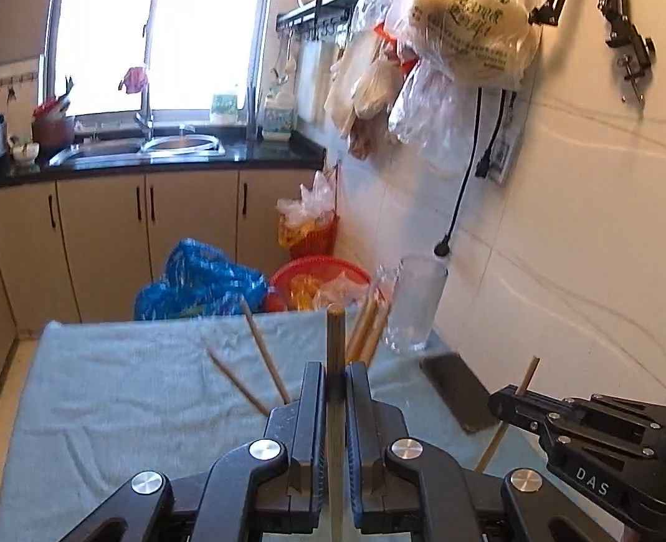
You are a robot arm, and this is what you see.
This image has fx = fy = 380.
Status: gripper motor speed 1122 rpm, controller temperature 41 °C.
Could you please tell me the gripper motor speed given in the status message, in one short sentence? The gripper motor speed is 1122 rpm.
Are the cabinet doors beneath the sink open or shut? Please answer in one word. Shut
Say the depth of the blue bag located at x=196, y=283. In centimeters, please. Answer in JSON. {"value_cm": 94.7}
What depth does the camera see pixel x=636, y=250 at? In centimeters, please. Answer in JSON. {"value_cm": 42.8}
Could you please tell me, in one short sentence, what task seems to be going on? Grippers are picking up and handling thin wooden sticks at a table.
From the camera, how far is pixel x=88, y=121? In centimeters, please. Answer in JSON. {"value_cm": 154.9}
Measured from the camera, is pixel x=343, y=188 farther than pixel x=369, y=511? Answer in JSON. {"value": true}
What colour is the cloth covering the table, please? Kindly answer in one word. Blue
